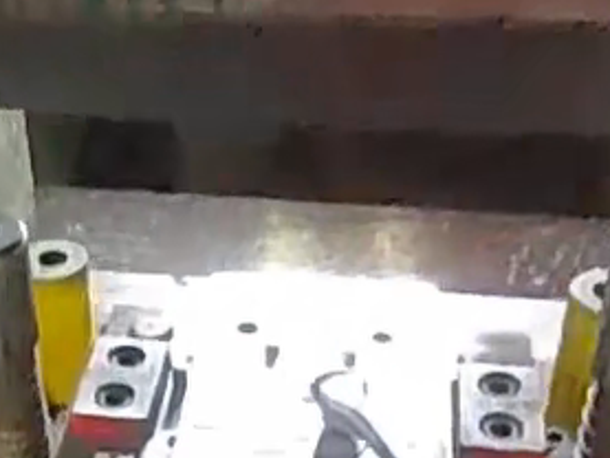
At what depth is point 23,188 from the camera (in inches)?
52.13

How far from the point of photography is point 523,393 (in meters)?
0.60

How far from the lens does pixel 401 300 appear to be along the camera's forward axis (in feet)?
2.30

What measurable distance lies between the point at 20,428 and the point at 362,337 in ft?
0.60

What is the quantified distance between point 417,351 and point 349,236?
33.59 inches

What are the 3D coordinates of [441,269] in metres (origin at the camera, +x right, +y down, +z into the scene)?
(0.154, 0.048, 1.450)

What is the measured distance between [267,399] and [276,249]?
0.85m

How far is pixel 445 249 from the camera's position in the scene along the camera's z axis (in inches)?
58.98

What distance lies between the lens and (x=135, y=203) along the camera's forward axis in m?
1.53

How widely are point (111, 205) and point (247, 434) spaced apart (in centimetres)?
97.9

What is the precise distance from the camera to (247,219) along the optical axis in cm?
152.3

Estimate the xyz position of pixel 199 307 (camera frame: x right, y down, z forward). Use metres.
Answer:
(-0.058, 0.043, 0.678)

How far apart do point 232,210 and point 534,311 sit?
0.85m

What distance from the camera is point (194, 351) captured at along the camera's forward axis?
0.64 meters

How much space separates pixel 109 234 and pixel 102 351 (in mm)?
925

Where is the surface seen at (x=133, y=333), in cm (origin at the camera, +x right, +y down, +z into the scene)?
(-9.0, 5.5, 64.6)

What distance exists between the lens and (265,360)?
0.63 meters

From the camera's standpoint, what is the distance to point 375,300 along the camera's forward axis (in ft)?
2.29
